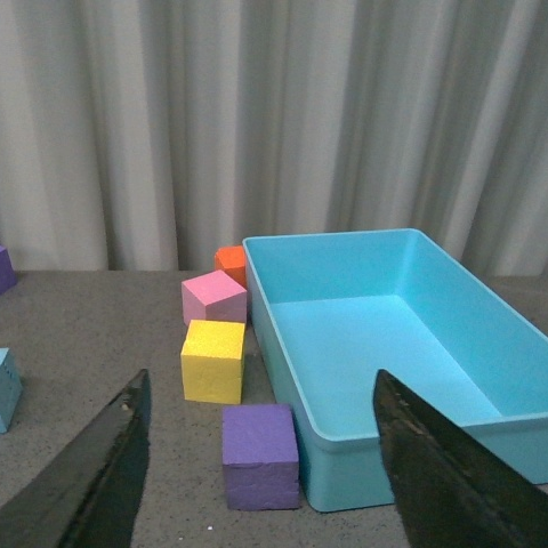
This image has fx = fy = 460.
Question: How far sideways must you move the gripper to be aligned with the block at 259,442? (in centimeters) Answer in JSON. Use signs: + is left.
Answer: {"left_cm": -2.5}

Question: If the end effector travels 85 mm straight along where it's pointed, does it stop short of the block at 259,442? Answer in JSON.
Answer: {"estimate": true}

